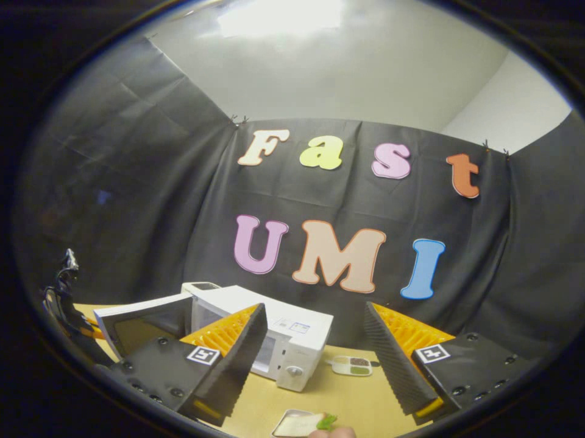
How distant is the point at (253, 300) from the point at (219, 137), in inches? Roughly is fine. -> That's roughly 44 in.
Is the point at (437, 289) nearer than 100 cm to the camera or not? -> yes
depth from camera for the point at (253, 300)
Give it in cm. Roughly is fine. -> Around 61 cm.
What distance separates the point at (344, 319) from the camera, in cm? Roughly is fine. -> Estimated at 70 cm.
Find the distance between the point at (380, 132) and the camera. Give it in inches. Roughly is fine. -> It's roughly 34 in from the lens.
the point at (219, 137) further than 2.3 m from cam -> no
